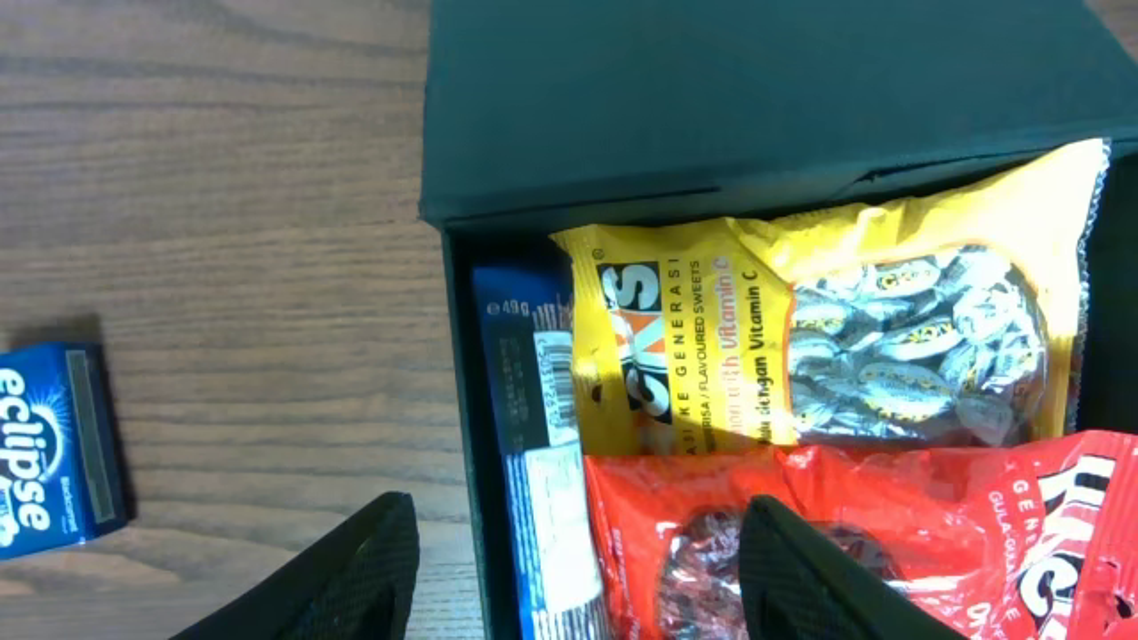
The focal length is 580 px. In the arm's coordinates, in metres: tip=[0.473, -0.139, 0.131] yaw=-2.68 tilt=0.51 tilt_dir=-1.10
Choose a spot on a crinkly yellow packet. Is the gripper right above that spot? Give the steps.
Crinkly yellow packet: at (847, 322)
Where the gripper would land: (571, 462)
Gap right in the picture ~ 0.083 m
Gap up in the picture ~ 0.039 m
Picture right, in the arm's axes = (cos(yaw), sin(yaw)) = (cos(-2.68), sin(-2.68)) = (-0.895, -0.445)
Picture up, in the arm's axes = (-sin(yaw), cos(yaw)) = (0.445, -0.895)
Move = gap right * picture right + gap up * picture up = 0.083 * (-0.895, -0.445) + 0.039 * (0.445, -0.895) = (-0.057, -0.072) m
Target = tip + move = (0.473, -0.139) + (-0.057, -0.072) = (0.416, -0.211) m
Distance to move = sqrt((-0.057)**2 + (-0.072)**2) = 0.092 m
Lined up (within 0.02 m)? 0.092 >= 0.02, so no
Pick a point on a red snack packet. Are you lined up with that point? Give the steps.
Red snack packet: at (993, 530)
Where the gripper would land: (571, 462)
Gap right in the picture ~ 0.106 m
Gap up in the picture ~ -0.015 m
Picture right, in the arm's axes = (cos(yaw), sin(yaw)) = (cos(-2.68), sin(-2.68)) = (-0.895, -0.445)
Picture up, in the arm's axes = (-sin(yaw), cos(yaw)) = (0.445, -0.895)
Move = gap right * picture right + gap up * picture up = 0.106 * (-0.895, -0.445) + (-0.015) * (0.445, -0.895) = (-0.102, -0.034) m
Target = tip + move = (0.473, -0.139) + (-0.102, -0.034) = (0.371, -0.173) m
Distance to move = sqrt((-0.102)**2 + (-0.034)**2) = 0.108 m
Lined up (within 0.02 m)? 0.108 >= 0.02, so no
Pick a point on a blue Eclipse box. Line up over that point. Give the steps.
Blue Eclipse box: at (61, 480)
Where the gripper would land: (571, 462)
Gap right in the picture ~ -0.191 m
Gap up in the picture ~ -0.022 m
Picture right, in the arm's axes = (cos(yaw), sin(yaw)) = (cos(-2.68), sin(-2.68)) = (-0.895, -0.445)
Picture up, in the arm's axes = (-sin(yaw), cos(yaw)) = (0.445, -0.895)
Move = gap right * picture right + gap up * picture up = -0.191 * (-0.895, -0.445) + (-0.022) * (0.445, -0.895) = (0.161, 0.105) m
Target = tip + move = (0.473, -0.139) + (0.161, 0.105) = (0.634, -0.034) m
Distance to move = sqrt(0.161**2 + 0.105**2) = 0.192 m
Lined up before the move (within 0.02 m)? 0.192 >= 0.02, so no
